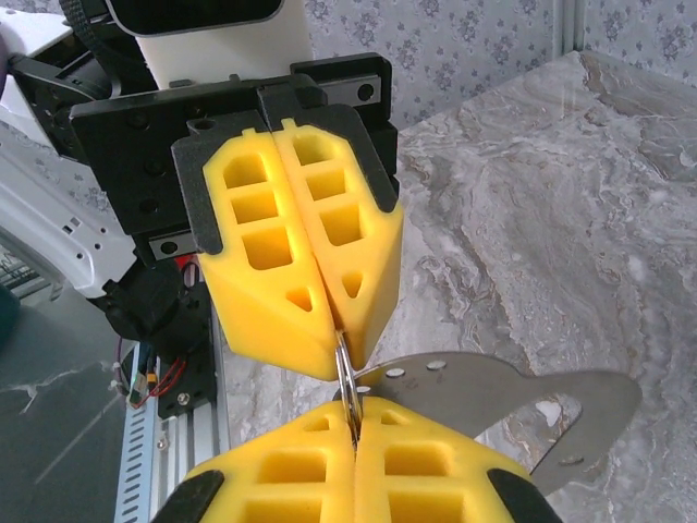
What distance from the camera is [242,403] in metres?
0.465

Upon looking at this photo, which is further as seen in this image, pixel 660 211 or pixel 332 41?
pixel 332 41

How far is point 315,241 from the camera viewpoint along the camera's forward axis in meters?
0.099

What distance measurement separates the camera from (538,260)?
1.530 feet

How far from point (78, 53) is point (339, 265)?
24.3 centimetres

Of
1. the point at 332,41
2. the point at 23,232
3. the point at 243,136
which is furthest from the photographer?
the point at 332,41

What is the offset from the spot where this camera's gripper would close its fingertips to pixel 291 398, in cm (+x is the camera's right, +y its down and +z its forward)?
(-6.3, 10.9, 35.6)

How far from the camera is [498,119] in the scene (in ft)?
2.204

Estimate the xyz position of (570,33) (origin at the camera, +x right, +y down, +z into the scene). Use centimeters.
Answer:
(39.7, -41.2, 75.9)

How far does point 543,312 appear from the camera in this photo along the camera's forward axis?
42.3cm

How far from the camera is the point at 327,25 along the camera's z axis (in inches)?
25.81

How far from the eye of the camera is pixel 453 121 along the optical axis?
70.9cm

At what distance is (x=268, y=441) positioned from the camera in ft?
0.239

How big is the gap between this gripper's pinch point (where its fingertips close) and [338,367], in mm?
14

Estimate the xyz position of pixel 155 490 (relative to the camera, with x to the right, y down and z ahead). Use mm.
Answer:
(-197, 232, 427)

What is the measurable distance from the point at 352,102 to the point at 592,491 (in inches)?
13.02

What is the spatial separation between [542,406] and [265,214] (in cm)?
34.6

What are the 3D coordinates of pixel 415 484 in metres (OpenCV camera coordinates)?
(0.009, 0.032, 0.060)

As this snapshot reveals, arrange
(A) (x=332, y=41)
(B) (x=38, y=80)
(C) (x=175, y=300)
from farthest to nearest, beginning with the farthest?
(A) (x=332, y=41)
(C) (x=175, y=300)
(B) (x=38, y=80)

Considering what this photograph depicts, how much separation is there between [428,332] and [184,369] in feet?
0.966

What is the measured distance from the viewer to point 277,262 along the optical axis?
0.104 meters

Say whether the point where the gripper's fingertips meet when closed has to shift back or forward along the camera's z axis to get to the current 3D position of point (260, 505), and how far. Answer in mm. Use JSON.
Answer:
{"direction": "back", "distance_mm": 35}

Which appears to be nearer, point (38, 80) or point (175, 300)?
point (38, 80)

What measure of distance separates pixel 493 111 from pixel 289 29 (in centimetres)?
63.3

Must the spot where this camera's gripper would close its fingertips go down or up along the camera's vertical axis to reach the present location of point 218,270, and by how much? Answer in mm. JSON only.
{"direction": "up", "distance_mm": 33}

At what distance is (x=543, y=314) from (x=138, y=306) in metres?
0.414
